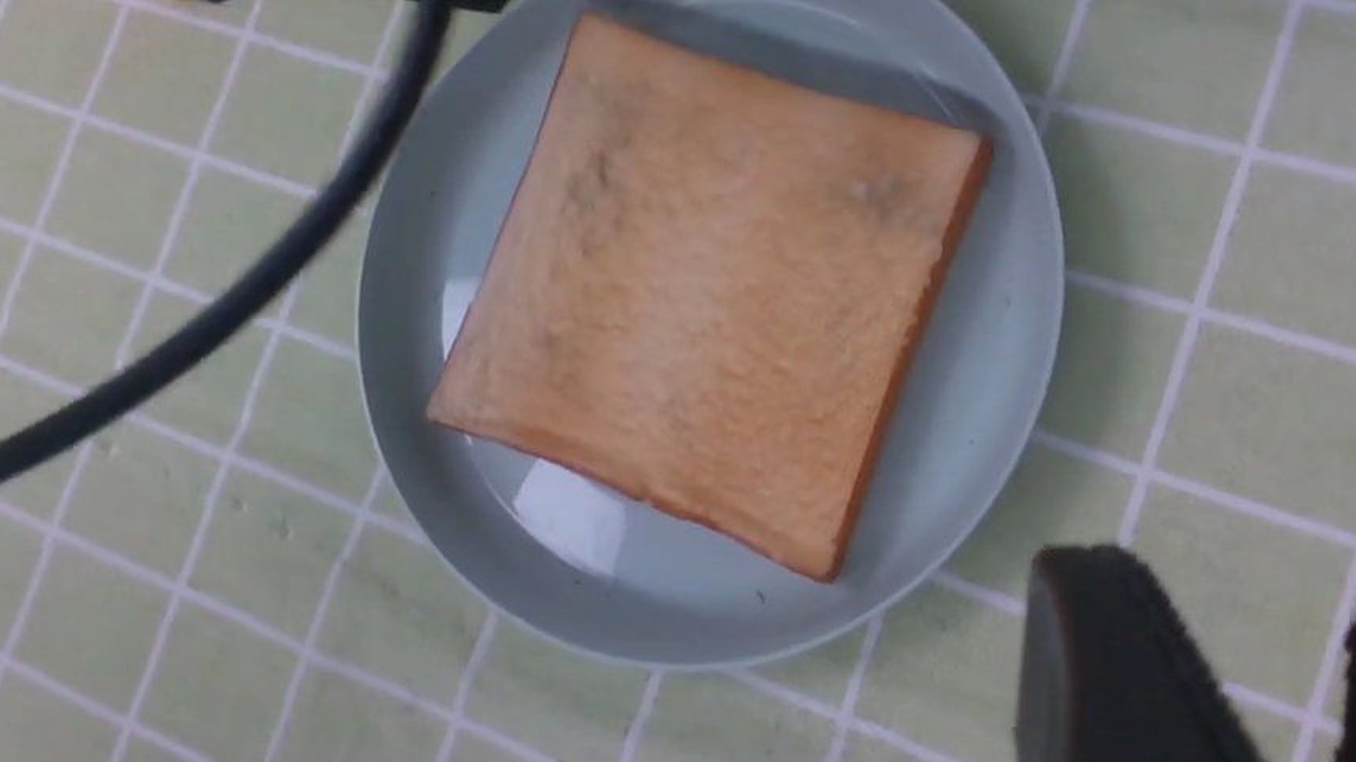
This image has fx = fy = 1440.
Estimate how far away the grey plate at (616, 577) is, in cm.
36.6
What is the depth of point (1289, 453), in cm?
32.9
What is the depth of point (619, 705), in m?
0.37
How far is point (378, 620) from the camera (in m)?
0.39
